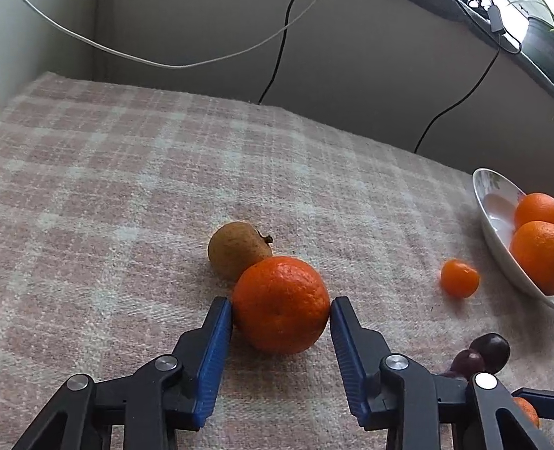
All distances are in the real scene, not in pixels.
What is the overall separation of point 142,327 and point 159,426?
0.066 meters

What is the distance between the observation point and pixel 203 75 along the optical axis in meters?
0.348

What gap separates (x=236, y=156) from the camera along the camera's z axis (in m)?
0.204

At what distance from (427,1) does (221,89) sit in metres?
0.299

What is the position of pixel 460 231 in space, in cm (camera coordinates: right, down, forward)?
(16.0, 0.6, 23.3)

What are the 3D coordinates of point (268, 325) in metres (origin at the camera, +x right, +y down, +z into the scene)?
(-0.003, 0.038, 0.109)

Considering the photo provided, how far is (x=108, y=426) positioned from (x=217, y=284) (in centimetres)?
8.4

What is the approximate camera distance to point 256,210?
17.6cm

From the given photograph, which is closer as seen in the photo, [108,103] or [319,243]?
[319,243]

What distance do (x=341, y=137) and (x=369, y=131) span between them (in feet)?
0.578

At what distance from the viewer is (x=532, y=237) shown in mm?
179

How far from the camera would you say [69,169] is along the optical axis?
153 mm

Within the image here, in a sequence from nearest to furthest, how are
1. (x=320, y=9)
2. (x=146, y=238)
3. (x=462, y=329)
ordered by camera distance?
1. (x=146, y=238)
2. (x=462, y=329)
3. (x=320, y=9)

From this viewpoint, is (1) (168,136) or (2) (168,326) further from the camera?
(1) (168,136)

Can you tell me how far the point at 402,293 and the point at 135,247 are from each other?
0.150 m

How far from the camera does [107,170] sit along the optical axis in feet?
0.528

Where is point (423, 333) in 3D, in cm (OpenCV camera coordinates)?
(8.4, 6.2, 15.3)

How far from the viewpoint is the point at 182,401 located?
67 mm

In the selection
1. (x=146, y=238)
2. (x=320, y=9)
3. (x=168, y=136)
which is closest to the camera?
(x=146, y=238)

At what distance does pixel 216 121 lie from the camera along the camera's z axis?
0.737 feet

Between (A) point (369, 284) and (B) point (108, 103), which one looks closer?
(A) point (369, 284)

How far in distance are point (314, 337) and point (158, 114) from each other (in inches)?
7.56

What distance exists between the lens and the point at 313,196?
0.653 ft
